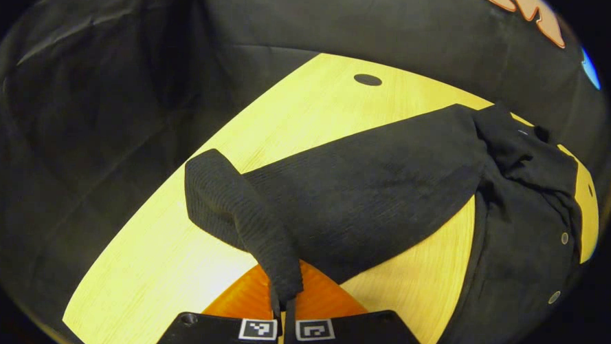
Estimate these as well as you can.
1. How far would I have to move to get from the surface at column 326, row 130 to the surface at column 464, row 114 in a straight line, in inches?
10.1
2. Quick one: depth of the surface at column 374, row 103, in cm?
28.4
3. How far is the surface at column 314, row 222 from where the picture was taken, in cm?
15.9
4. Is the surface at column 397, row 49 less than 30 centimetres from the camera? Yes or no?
No
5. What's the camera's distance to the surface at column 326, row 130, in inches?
9.3
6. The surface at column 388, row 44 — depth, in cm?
41.3
